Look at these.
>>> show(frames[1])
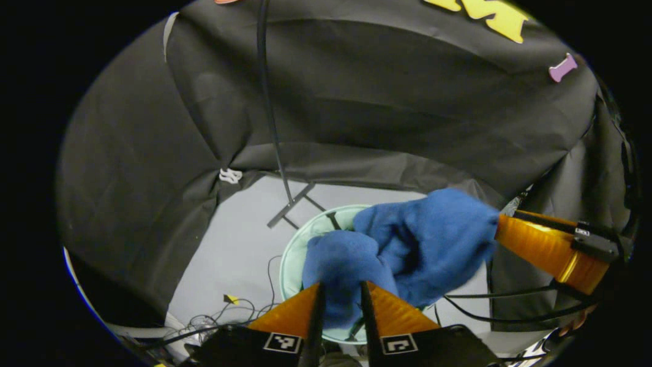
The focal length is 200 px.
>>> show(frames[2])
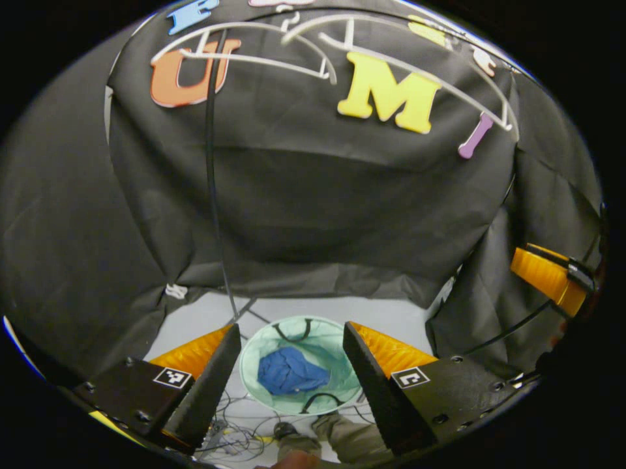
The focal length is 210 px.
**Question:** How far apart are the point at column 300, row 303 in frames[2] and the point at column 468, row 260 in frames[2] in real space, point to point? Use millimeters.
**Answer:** 895 mm

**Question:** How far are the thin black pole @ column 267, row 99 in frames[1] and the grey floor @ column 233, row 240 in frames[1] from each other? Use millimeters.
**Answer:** 780 mm

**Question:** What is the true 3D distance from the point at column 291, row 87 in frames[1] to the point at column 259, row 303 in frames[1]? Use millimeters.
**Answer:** 991 mm

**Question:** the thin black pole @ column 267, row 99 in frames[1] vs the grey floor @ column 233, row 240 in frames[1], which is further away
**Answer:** the grey floor

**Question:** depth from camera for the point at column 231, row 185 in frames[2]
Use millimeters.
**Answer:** 627 mm

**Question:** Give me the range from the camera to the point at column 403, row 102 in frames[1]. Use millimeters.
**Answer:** 530 mm

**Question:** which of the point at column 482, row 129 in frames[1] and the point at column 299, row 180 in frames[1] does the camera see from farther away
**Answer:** the point at column 299, row 180 in frames[1]

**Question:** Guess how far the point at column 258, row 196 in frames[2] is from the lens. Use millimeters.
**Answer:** 669 mm

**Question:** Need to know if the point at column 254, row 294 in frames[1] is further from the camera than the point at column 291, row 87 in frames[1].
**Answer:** yes

